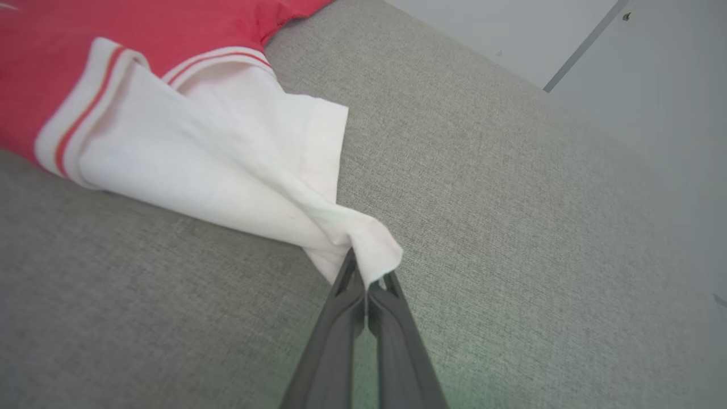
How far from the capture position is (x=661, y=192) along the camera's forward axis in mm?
274

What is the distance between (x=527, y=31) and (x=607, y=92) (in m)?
0.207

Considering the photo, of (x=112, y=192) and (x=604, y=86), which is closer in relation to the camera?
(x=112, y=192)

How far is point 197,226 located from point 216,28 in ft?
0.342

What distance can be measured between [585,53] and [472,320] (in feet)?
1.921

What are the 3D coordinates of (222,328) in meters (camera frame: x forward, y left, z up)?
(0.100, 0.049, -0.044)

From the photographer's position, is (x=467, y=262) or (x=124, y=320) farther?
(x=467, y=262)

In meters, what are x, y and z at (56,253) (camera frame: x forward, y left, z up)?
(0.097, 0.110, -0.017)

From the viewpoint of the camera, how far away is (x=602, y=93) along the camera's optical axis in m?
0.510

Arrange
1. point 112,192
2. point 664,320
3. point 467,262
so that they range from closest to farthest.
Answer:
1. point 112,192
2. point 467,262
3. point 664,320

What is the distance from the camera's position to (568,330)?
0.138m

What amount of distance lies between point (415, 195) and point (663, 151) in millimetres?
683

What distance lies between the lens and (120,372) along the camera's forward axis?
0.287 ft

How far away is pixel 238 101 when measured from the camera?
13.0 cm

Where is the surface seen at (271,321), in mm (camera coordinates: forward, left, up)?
(105, 34, -43)

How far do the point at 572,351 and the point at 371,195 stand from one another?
4.84 inches

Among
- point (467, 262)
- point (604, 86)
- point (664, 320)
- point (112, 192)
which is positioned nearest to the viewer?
point (112, 192)

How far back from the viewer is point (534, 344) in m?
0.129

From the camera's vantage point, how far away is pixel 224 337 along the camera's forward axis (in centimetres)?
9.9

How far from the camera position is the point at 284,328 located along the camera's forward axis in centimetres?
10.5

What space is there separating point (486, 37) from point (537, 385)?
20.66 inches

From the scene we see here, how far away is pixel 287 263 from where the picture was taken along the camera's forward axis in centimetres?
11.6

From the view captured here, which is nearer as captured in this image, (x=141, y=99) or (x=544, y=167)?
(x=141, y=99)
